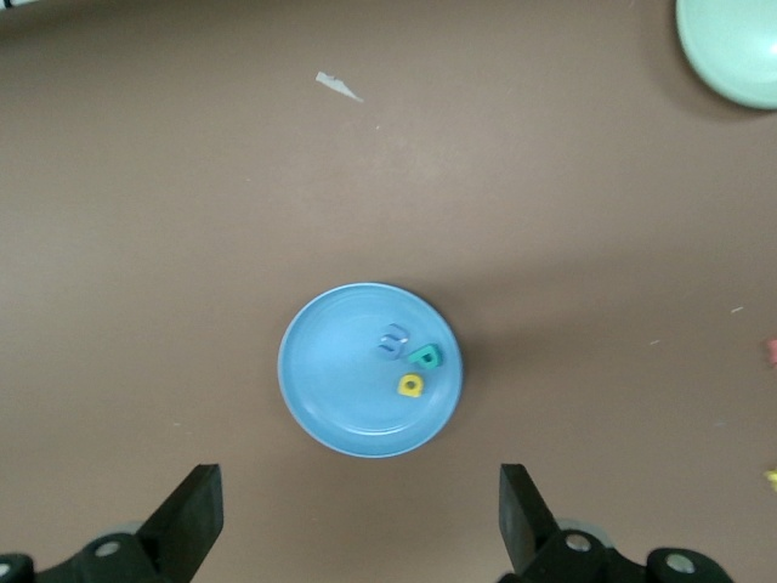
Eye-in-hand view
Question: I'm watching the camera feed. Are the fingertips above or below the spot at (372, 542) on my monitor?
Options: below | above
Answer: above

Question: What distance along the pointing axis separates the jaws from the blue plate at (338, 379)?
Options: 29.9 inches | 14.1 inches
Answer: 14.1 inches

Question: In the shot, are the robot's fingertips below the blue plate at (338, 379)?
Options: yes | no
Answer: yes

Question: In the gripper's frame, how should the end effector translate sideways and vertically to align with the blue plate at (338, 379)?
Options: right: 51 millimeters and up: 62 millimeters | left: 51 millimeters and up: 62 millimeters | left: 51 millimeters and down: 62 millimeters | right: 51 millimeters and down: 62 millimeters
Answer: left: 51 millimeters and down: 62 millimeters

